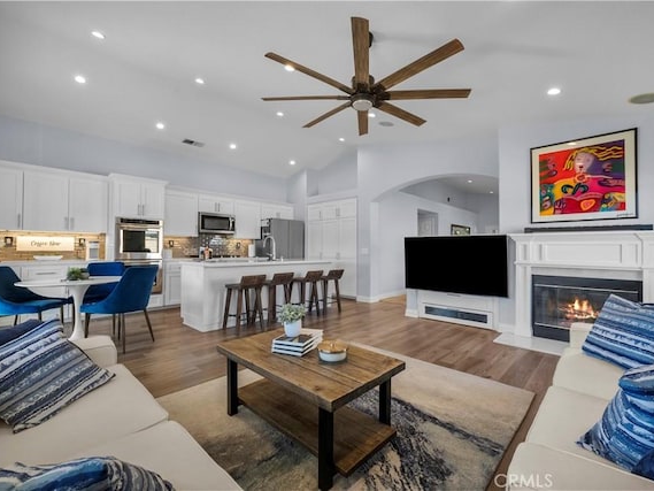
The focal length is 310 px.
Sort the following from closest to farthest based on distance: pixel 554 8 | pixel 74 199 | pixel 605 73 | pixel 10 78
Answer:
pixel 554 8 → pixel 605 73 → pixel 10 78 → pixel 74 199

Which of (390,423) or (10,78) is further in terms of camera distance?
(10,78)

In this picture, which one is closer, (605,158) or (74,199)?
(605,158)

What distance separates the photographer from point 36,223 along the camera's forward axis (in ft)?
15.7

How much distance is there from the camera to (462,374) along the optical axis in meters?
2.87

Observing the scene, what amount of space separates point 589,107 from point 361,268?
14.9 ft

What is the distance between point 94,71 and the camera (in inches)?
172

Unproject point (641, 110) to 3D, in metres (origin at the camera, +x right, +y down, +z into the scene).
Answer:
(3.51, -1.50, 3.39)

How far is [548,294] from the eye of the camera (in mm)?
3935

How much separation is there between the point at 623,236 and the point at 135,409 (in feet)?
15.2

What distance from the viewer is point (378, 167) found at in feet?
21.0

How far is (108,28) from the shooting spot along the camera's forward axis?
341 cm

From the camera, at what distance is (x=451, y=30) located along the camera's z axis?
274 cm

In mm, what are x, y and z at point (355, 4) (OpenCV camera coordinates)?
(240, -1999, 2591)

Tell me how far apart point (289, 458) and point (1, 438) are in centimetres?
124

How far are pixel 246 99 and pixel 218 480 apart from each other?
4818 millimetres

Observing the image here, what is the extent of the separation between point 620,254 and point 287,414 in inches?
154

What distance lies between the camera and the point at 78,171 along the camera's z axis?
5.39 meters

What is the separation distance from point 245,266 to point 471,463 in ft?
12.4

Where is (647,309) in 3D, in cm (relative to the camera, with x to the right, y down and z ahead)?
(191, 38, 181)

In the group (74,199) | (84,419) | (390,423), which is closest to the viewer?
(84,419)

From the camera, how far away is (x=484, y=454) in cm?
176
